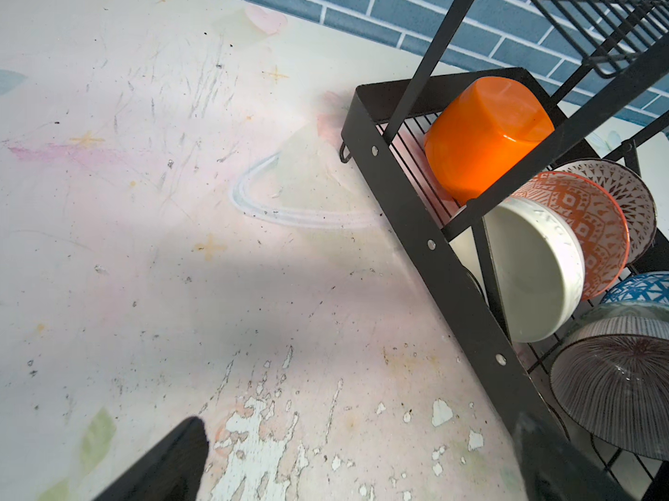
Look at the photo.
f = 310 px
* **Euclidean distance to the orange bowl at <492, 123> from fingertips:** 254 millimetres
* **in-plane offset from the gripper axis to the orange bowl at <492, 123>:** right by 118 millimetres, up by 55 millimetres
